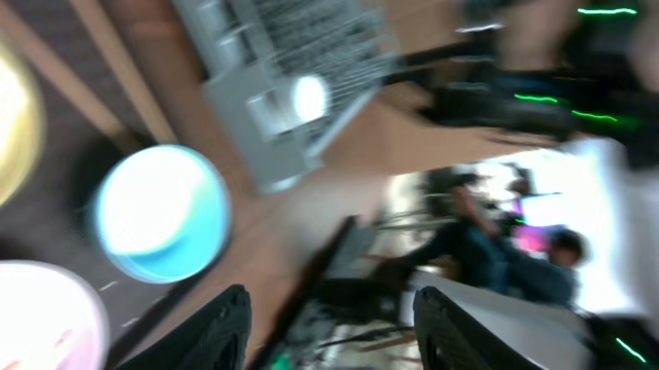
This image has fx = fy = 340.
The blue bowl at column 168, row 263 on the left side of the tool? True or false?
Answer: True.
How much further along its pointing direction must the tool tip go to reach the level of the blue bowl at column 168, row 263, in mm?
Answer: Close to 181 millimetres.
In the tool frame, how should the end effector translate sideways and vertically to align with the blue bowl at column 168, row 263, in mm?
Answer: It's 156 millimetres to the left and 134 millimetres down in the gripper's frame.
